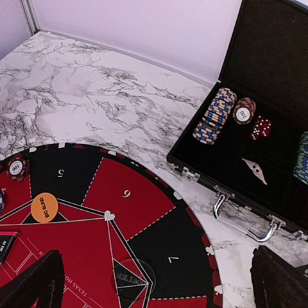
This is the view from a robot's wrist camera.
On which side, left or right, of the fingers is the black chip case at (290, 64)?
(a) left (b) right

(b) right

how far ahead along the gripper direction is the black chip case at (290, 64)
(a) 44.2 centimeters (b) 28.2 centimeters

(b) 28.2 centimeters

